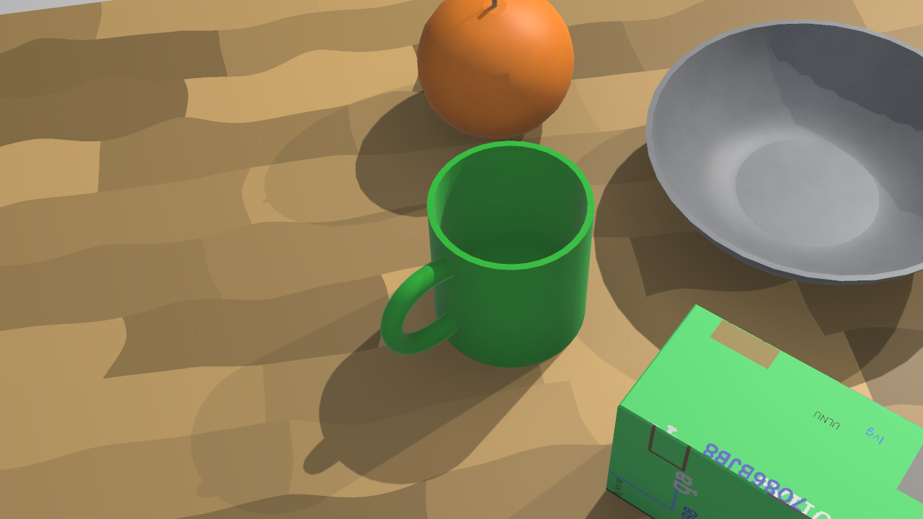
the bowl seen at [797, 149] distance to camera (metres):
0.650
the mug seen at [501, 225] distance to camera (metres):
0.606
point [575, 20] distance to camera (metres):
0.720
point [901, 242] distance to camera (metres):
0.604
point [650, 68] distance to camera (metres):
0.694
